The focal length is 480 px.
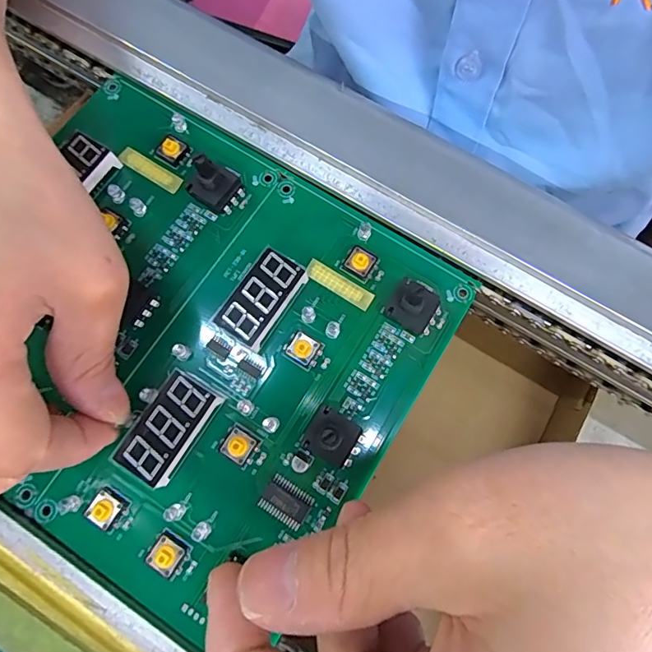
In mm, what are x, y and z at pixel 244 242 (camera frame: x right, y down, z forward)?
(-35, -37, 208)

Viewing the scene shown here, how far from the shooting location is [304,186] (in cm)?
21.3

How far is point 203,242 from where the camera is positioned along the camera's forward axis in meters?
0.21

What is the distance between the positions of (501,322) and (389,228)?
73mm

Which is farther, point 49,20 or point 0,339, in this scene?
point 49,20

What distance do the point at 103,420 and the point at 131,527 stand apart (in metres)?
0.04

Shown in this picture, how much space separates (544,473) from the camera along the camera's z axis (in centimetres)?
9.7

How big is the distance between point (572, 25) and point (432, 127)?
0.259 ft

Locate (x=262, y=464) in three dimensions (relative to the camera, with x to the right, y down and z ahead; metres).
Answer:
(-0.024, 0.052, 0.189)

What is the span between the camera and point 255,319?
18.8 cm

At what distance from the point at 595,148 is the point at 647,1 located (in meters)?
0.06

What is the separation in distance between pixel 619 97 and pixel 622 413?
0.20 meters

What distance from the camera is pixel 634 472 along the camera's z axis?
9.9cm

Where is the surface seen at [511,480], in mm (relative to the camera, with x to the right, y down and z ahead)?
(37, 30, 96)

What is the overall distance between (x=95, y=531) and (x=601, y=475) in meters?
0.17

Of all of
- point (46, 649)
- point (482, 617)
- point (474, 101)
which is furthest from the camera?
point (474, 101)

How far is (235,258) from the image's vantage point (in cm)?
20.7

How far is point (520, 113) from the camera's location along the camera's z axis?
207 millimetres

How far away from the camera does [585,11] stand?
0.17 m

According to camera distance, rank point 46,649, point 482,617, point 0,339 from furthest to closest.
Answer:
point 46,649, point 0,339, point 482,617

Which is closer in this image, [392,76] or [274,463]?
[274,463]

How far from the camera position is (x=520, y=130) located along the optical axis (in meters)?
0.21

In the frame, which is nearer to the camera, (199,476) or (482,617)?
(482,617)
